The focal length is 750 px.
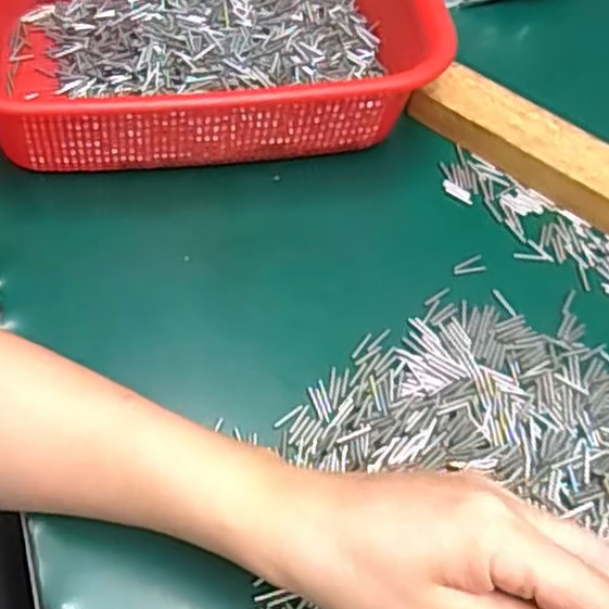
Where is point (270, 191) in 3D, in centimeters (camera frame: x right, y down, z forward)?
(-2.2, -6.8, 45.5)

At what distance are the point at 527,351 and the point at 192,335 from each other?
0.170 m

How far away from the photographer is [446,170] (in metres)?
0.481

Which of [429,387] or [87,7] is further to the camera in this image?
[87,7]

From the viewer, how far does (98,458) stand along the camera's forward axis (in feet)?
0.943

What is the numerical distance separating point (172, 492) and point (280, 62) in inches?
11.42

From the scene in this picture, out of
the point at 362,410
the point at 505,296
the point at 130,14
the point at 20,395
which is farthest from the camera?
the point at 130,14

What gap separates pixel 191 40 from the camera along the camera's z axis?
1.512ft

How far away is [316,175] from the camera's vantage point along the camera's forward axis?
0.468 m

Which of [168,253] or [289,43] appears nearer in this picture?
[168,253]

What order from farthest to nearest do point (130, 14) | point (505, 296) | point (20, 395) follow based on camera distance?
point (130, 14)
point (505, 296)
point (20, 395)

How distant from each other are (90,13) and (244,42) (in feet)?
0.403

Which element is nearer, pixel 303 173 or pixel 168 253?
pixel 168 253

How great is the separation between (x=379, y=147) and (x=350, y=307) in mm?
124

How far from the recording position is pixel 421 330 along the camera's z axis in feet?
1.363

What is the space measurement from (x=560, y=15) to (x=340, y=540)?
19.84 inches

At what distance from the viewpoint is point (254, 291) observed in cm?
41.5

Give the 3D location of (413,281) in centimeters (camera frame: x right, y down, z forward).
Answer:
(5.6, -1.3, 43.1)

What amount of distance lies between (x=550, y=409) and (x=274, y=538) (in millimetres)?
181

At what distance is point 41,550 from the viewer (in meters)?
0.326

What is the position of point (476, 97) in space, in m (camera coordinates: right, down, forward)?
(0.103, -0.130, 0.492)

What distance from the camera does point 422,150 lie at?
1.607 ft

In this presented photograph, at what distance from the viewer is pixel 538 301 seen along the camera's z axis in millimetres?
435
